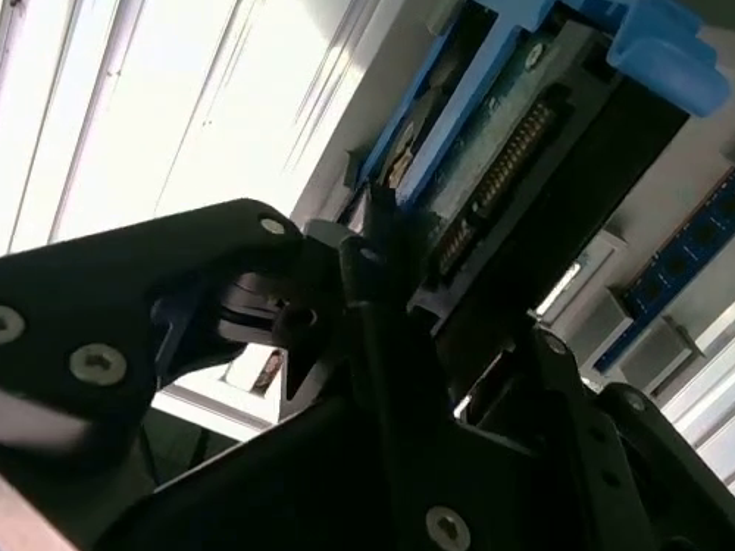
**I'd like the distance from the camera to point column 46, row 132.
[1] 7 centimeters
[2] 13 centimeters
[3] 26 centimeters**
3

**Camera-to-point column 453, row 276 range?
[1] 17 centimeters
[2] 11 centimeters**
2

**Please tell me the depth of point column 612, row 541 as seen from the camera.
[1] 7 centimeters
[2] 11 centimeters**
1

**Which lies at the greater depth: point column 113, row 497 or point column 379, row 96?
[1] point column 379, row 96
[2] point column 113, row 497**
1

